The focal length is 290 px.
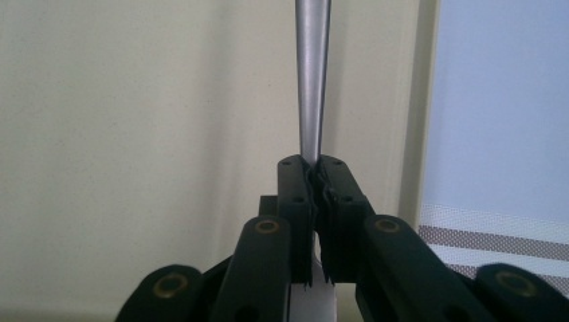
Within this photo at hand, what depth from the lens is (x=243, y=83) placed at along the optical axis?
179 mm

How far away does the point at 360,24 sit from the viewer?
191 mm

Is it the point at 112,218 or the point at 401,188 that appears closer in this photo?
the point at 112,218

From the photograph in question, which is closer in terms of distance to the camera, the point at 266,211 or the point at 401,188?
the point at 266,211

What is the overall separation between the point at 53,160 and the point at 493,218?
0.910ft

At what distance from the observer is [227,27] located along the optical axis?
0.589 ft

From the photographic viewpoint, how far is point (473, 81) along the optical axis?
0.204 m

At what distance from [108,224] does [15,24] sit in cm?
12.4

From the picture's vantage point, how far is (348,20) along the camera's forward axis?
0.624ft

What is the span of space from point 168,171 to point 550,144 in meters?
0.263

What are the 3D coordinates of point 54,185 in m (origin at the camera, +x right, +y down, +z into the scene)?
(-0.127, 0.014, 0.160)

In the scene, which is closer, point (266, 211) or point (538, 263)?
point (266, 211)

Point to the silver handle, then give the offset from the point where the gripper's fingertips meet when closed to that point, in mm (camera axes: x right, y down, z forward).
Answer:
[312, 74], offset (-1, -31, -30)

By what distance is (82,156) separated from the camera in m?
0.163

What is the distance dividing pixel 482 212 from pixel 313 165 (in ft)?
0.539

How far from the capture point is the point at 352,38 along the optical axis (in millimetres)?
190

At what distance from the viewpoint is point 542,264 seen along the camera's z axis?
20.1 centimetres

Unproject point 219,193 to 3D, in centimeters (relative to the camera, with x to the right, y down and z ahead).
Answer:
(-3.8, 2.0, 17.2)

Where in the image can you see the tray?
(133, 134)
